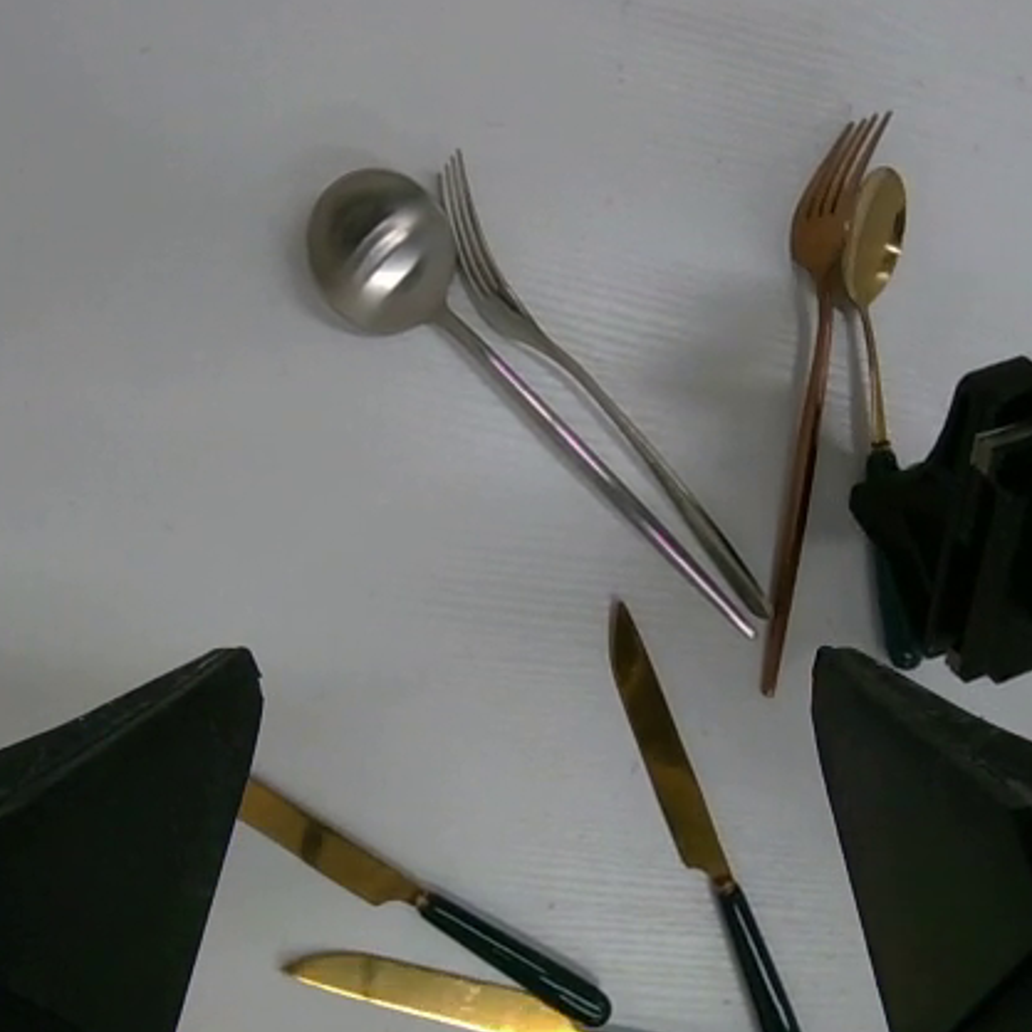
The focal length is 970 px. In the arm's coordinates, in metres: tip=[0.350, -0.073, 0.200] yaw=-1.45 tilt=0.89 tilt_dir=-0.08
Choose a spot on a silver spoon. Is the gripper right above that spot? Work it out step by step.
Silver spoon: pixel (377, 248)
Spot straight below the gripper: (422, 599)
Error right in the image: about -0.016 m
Error up in the image: about 0.111 m
Image right, in the arm's axes = (cos(yaw), sin(yaw)) = (cos(-1.45), sin(-1.45)) = (0.121, -0.993)
Image up, in the arm's axes = (-sin(yaw), cos(yaw)) = (0.993, 0.121)
Move = error right * image right + error up * image up = -0.016 * (0.121, -0.993) + 0.111 * (0.993, 0.121) = (0.108, 0.029) m
Target = tip + move = (0.350, -0.073) + (0.108, 0.029) = (0.458, -0.044) m
Length of the move = sqrt(0.108^2 + 0.029^2) = 0.112 m
Lined up (within 0.02 m)? 0.112 >= 0.02, so no
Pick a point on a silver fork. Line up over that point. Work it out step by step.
Silver fork: pixel (587, 389)
Spot straight below the gripper: (422, 599)
Error right in the image: about 0.057 m
Error up in the image: about 0.073 m
Image right, in the arm's axes = (cos(yaw), sin(yaw)) = (cos(-1.45), sin(-1.45)) = (0.121, -0.993)
Image up, in the arm's axes = (-sin(yaw), cos(yaw)) = (0.993, 0.121)
Move = error right * image right + error up * image up = 0.057 * (0.121, -0.993) + 0.073 * (0.993, 0.121) = (0.079, -0.048) m
Target = tip + move = (0.350, -0.073) + (0.079, -0.048) = (0.429, -0.121) m
Length of the move = sqrt(0.079^2 + (-0.048)^2) = 0.092 m
Lined up before the move (within 0.02 m)? 0.092 >= 0.02, so no
